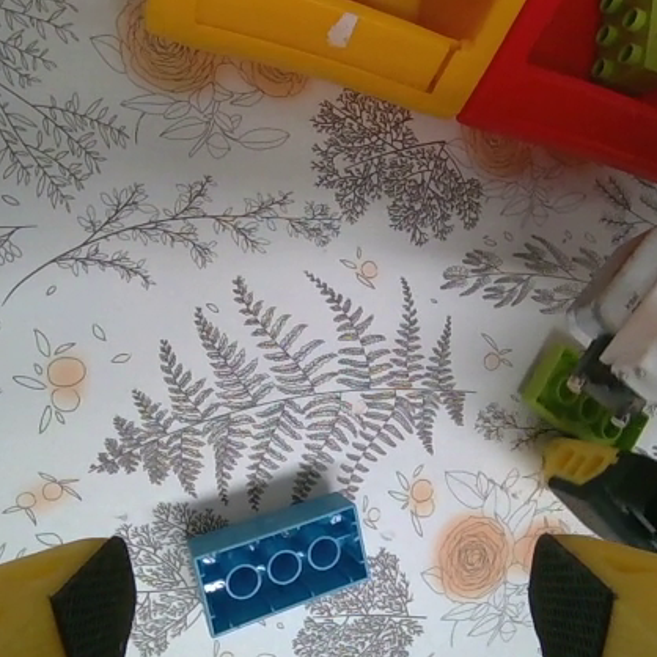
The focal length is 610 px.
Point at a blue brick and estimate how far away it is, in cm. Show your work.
Pixel: (277, 565)
Endpoints: (199, 589), (361, 535)
Apparent size = √((361 - 199)² + (589 - 535)²) = 171 px
Real size ≈ 6.4 cm
Depth = focal length · real size / apparent size = 610 · 6.4 / 171 = 22.8 cm
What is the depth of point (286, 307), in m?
0.248
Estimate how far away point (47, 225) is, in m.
0.218
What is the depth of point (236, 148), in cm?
23.9
